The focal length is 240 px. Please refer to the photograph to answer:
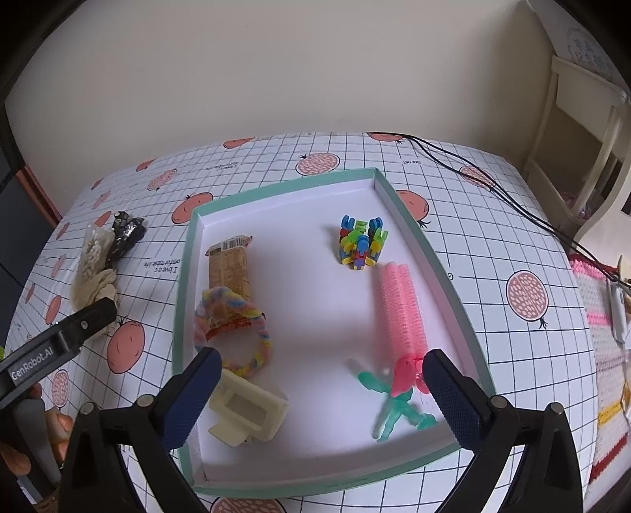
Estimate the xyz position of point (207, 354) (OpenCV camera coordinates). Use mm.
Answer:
(-47, 32, 90)

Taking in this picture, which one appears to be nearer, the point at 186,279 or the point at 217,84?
the point at 186,279

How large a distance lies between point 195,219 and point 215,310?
13.7cm

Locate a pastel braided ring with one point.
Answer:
(233, 332)

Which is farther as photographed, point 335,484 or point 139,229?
point 139,229

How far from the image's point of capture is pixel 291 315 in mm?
203

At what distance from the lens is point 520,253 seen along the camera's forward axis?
219 mm

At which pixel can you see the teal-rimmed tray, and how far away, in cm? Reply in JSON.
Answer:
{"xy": [315, 315], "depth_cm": 20.1}

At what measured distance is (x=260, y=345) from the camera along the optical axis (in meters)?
0.185

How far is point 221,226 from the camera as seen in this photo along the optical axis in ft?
0.897

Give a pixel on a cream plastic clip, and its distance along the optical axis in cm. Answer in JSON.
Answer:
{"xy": [249, 414], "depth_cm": 13.9}

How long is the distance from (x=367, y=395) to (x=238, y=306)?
0.377ft

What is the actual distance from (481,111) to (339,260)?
1.455ft

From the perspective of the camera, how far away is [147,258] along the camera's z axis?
267 mm

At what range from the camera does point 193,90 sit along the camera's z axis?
0.350m

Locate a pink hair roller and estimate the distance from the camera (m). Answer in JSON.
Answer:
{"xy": [402, 312], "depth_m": 0.166}

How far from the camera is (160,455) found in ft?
0.130

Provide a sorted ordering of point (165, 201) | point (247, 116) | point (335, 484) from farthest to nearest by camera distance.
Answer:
point (247, 116), point (165, 201), point (335, 484)

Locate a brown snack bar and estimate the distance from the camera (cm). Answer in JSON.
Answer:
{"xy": [229, 268], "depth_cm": 20.5}

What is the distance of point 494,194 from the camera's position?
0.916ft

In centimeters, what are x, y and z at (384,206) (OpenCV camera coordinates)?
(7.5, -8.4, 26.8)
